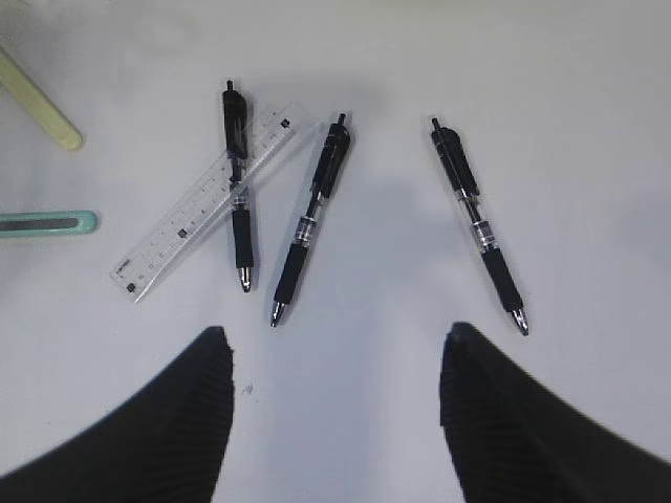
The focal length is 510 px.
the ruler at (278, 128) distance (gripper tips) = 0.239 m
the yellow pen horizontal side vs hand = Left
gripper-frame up/down to the yellow pen = 0.009 m up
the yellow pen distance along gripper axis = 0.285 m
